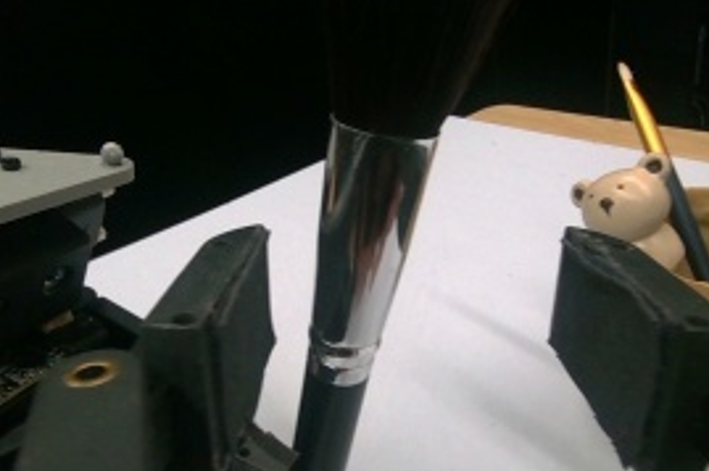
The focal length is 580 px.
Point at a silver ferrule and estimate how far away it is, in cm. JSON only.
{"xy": [378, 164], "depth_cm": 7.3}
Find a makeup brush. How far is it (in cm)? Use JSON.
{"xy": [412, 67], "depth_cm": 6.3}
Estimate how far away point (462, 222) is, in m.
0.399
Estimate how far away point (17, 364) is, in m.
0.155
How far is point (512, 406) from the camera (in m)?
0.248
